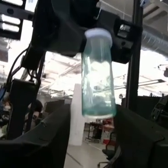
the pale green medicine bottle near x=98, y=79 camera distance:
11.2 cm
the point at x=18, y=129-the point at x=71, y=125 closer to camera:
The point at x=18, y=129
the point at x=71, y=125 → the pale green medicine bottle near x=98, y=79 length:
547.6 cm
